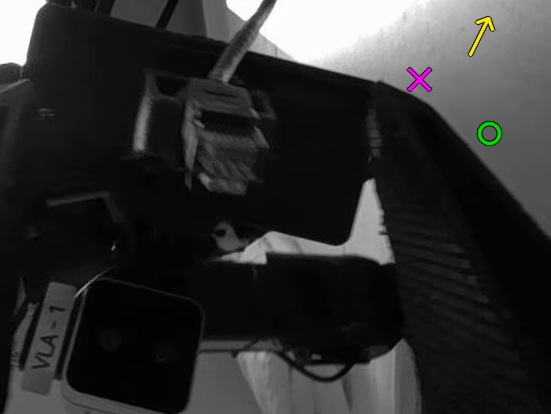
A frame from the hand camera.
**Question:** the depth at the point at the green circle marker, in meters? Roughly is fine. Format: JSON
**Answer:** {"answer_m": 0.56}

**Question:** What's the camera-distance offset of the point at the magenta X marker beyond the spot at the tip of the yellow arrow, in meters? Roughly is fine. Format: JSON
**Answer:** {"answer_m": 0.11}

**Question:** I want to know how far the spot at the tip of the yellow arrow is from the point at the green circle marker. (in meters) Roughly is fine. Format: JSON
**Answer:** {"answer_m": 0.08}

